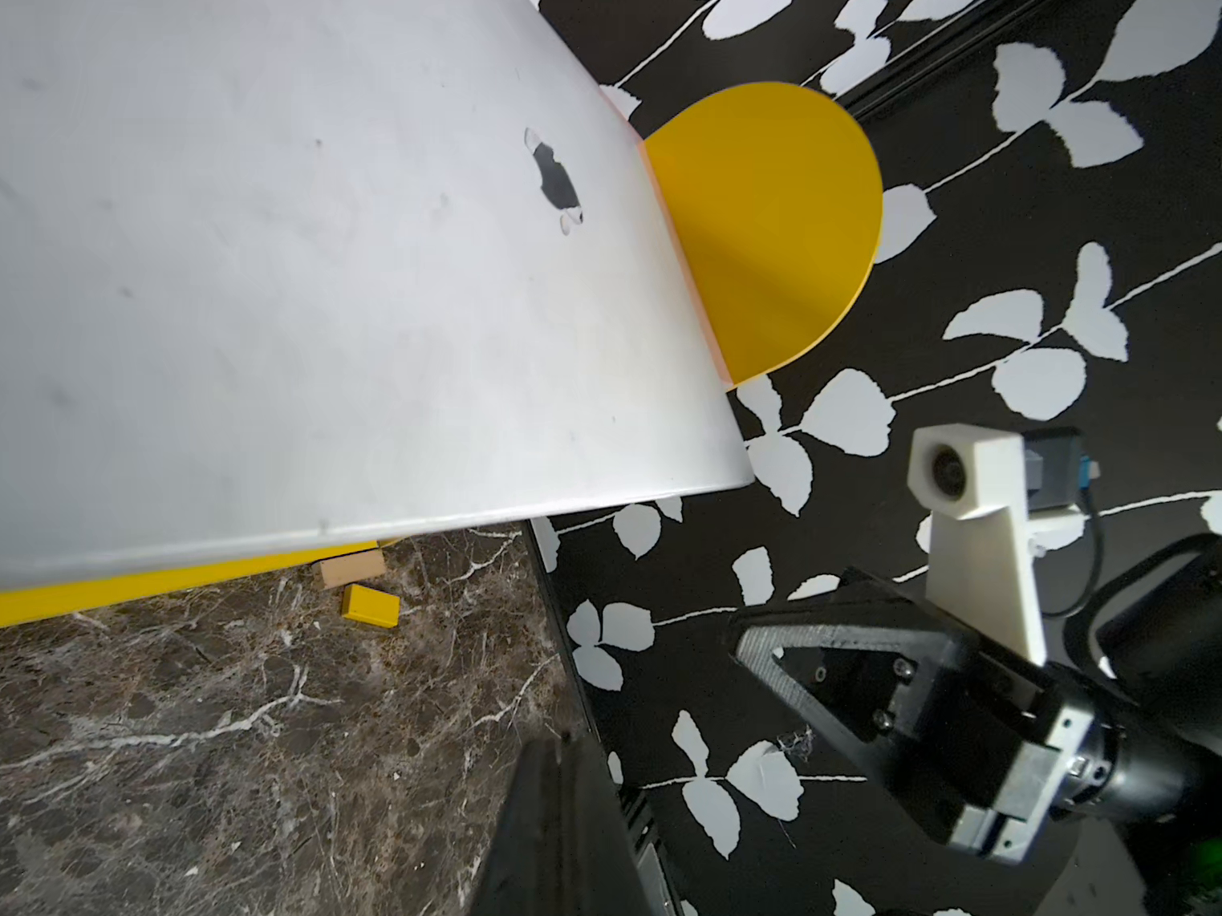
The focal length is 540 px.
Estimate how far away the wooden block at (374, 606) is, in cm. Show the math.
Actual size ≈ 6.0 cm
Opposite edges: (341, 599), (398, 612)
Size in pixels = √((398 − 341)² + (612 − 599)²) = 58 px
Distance from the camera = focal length × actual size / size in pixels = 540 × 6.0 / 58 = 55.9 cm
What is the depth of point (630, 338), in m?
0.201
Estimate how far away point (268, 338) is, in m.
0.072
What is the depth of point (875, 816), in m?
0.692
